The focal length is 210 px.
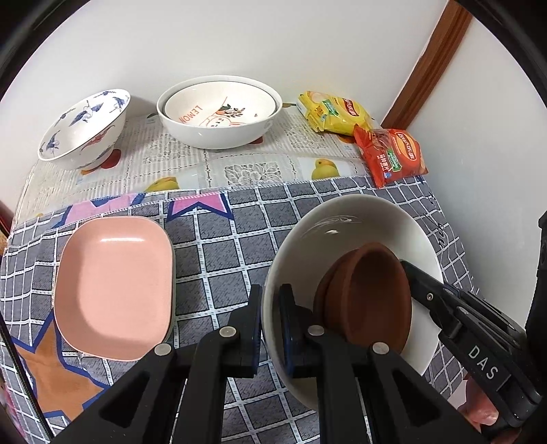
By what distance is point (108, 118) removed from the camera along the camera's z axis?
250 mm

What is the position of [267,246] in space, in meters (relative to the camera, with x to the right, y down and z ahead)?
(-0.003, 0.010, 0.241)

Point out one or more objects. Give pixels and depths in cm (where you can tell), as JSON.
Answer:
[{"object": "yellow chip bag", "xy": [333, 113], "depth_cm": 33.3}, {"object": "red chip bag", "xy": [393, 153], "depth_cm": 31.5}, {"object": "brown dish", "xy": [369, 296], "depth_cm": 11.5}, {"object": "pink rectangular dish", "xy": [115, 293], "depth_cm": 16.8}, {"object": "large white bowl", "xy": [218, 133], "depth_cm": 23.2}, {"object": "blue-patterned bowl", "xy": [82, 126]}]

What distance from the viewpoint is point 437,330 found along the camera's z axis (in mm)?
95

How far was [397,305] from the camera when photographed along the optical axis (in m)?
0.109

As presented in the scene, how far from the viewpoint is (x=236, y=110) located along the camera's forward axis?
332 mm

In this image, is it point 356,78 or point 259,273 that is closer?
point 259,273

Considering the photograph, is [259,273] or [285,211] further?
[285,211]

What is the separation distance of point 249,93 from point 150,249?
0.314m

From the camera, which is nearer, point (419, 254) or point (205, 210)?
point (419, 254)

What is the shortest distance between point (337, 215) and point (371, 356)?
7.8 centimetres

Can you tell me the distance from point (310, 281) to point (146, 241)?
0.168m

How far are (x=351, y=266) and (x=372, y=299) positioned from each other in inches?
1.67

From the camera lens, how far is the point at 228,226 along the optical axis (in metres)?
0.242

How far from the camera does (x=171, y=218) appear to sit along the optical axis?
0.746 feet

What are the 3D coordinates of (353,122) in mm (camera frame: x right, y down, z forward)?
(169, -234, 357)

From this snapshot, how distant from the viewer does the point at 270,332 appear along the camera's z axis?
8.5 cm

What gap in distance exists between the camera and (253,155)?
0.295 meters
